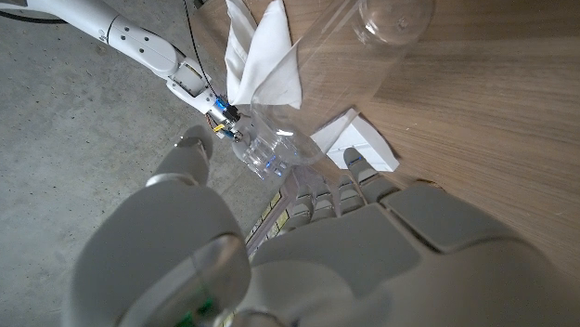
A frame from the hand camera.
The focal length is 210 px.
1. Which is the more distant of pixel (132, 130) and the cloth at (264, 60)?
pixel (132, 130)
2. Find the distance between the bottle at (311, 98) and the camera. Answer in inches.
5.9
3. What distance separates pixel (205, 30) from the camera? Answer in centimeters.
61.8
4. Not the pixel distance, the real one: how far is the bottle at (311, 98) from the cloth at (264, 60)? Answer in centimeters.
21.5
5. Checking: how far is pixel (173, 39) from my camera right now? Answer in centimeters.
75.9
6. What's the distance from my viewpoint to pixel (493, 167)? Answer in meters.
0.221
